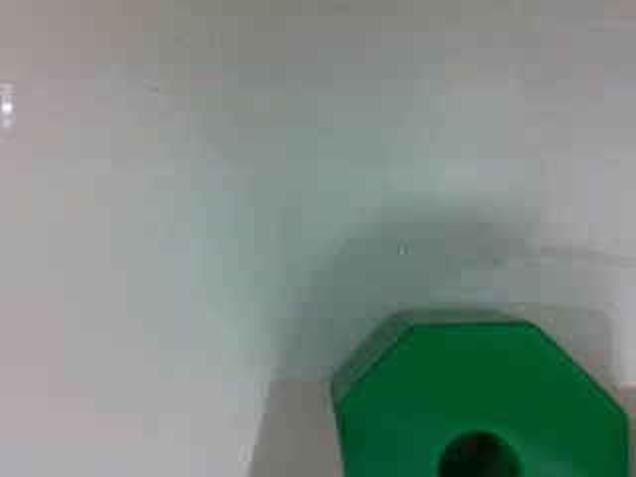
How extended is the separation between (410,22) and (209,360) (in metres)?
0.098

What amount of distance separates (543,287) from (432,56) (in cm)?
6.4

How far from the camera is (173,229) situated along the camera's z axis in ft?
0.500

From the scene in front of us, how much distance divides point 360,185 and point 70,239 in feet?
0.241

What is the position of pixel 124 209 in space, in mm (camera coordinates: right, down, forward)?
(-49, -7, 152)

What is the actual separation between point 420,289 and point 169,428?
7.1cm

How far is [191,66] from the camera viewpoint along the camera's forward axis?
15.3 cm

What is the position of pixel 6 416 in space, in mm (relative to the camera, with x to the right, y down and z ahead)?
(-77, 44, 152)

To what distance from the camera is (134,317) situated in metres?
0.152

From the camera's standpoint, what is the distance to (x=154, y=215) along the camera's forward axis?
0.500 ft

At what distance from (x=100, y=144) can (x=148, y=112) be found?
0.014 meters

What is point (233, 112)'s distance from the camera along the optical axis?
0.500ft

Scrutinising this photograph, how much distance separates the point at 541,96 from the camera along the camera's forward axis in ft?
0.502

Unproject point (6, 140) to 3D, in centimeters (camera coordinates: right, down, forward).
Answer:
(-7.7, -2.4, 15.2)

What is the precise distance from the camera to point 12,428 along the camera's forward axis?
15.2 cm

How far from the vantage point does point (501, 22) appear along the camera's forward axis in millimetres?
153

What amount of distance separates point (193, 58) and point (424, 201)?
0.068 metres

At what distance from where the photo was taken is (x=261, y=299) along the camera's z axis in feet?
0.500
